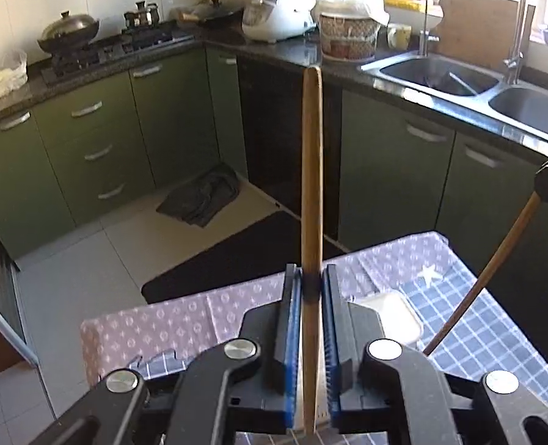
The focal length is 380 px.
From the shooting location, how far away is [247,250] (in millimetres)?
1655

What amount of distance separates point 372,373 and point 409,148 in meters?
1.018

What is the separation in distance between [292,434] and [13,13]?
2113 mm

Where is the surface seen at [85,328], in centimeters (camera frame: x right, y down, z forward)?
(-31.3, 18.0, 55.0)

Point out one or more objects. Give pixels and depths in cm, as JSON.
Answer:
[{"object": "checked tablecloth", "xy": [471, 323], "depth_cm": 48.5}, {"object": "double sink", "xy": [496, 91], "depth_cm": 93.9}, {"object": "rice cooker", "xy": [279, 14], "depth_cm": 134.9}, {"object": "wok", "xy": [71, 30], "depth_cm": 134.4}, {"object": "wooden chopstick", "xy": [311, 176], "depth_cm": 12.2}]

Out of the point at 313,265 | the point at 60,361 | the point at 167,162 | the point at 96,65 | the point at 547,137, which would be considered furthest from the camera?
the point at 167,162

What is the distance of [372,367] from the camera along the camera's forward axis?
0.255 ft

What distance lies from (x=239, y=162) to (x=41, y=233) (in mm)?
1091

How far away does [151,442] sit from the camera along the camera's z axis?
0.227ft

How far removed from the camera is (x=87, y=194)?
5.476ft

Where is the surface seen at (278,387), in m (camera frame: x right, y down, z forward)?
(0.000, 0.036, 0.076)

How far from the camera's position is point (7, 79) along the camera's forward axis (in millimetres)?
1317

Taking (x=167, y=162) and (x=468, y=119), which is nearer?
(x=468, y=119)

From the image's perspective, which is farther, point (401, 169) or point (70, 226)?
point (70, 226)

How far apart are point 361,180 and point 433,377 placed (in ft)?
3.963

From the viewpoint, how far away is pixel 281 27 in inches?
54.38

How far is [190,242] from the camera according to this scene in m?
1.734

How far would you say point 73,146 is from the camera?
149.9 centimetres
